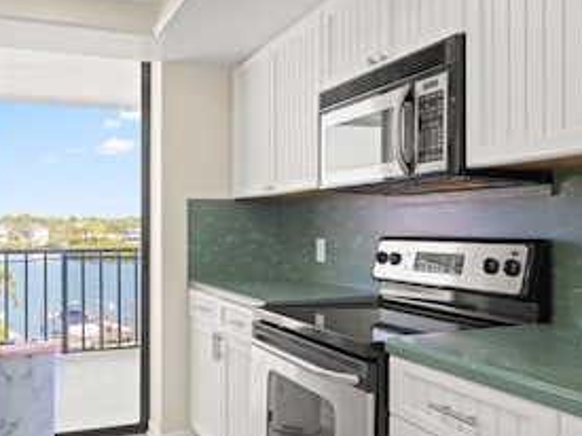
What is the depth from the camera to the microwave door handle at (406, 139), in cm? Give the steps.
Edges: (405, 93), (406, 176)
True size parallel to the image plane ≈ 27.1 cm
Apparent size = √((406 − 405)² + (176 − 93)²) = 83 px
Focal length ≈ 620 px
Depth = focal length × true size / apparent size = 620 × 27.1 / 83 = 202.4 cm
